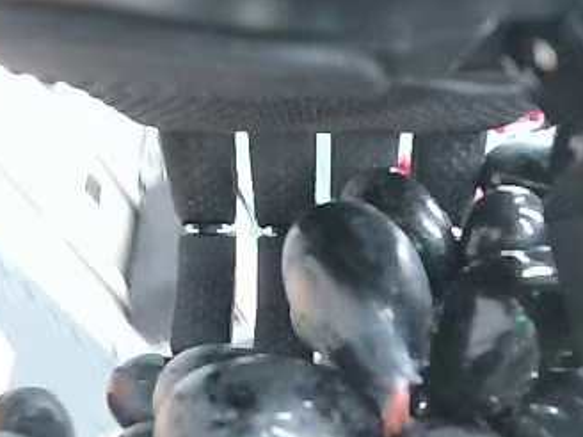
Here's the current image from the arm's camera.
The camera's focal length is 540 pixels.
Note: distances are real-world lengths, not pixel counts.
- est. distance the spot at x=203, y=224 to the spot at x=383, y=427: 69mm
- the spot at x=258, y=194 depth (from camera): 122mm
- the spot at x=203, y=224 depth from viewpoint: 121mm
